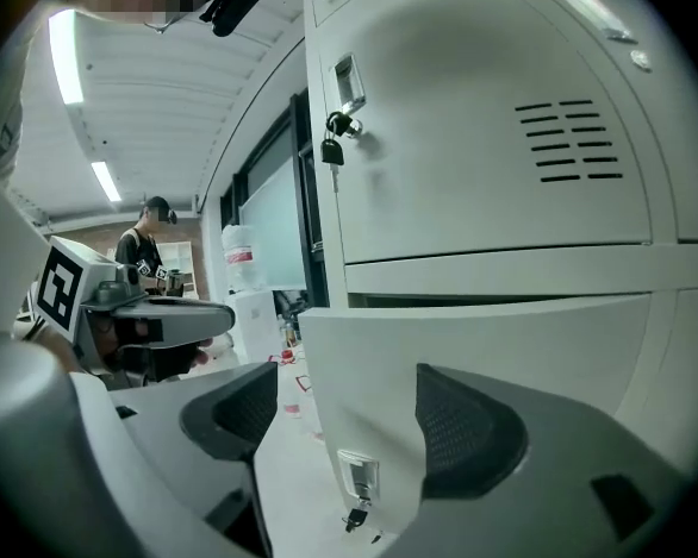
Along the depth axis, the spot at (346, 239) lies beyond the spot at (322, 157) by 5 centimetres.
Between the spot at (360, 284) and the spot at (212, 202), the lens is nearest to the spot at (360, 284).
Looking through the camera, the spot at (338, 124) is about 14 centimetres away.
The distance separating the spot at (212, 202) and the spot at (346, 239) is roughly 404 centimetres.
